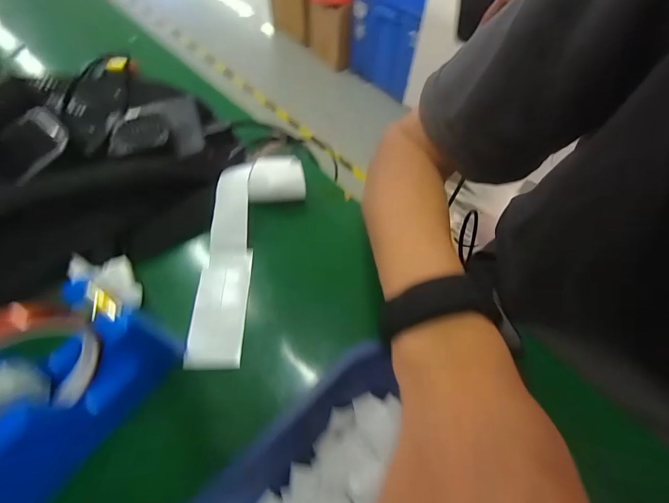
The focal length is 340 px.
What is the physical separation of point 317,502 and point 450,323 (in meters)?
0.133

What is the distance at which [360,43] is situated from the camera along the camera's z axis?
1547 millimetres

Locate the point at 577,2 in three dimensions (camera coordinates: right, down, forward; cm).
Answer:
(10.8, -11.0, 15.0)

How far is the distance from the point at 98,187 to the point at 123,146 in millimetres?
40

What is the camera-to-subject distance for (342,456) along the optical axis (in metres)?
0.207

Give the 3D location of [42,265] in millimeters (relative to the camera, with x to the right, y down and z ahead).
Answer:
(-216, 11, 250)

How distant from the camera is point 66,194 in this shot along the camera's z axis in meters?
0.245

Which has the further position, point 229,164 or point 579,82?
point 229,164

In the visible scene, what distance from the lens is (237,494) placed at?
19.1 centimetres

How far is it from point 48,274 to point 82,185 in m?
0.073

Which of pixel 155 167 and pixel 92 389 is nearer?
pixel 92 389

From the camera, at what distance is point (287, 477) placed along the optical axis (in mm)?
200

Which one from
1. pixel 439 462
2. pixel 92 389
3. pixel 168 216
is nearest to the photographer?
pixel 439 462

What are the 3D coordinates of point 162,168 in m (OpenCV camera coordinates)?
(-0.140, -0.067, 0.274)

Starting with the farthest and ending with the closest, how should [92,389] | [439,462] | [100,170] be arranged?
[100,170] → [92,389] → [439,462]

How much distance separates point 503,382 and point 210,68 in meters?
1.915

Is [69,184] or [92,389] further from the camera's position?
[69,184]

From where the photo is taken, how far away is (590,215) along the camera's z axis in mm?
275

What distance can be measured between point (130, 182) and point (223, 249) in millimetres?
86

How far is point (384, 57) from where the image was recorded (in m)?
1.472

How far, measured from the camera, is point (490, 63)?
192 mm

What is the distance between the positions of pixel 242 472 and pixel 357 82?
1736 millimetres

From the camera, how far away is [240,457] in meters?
0.196
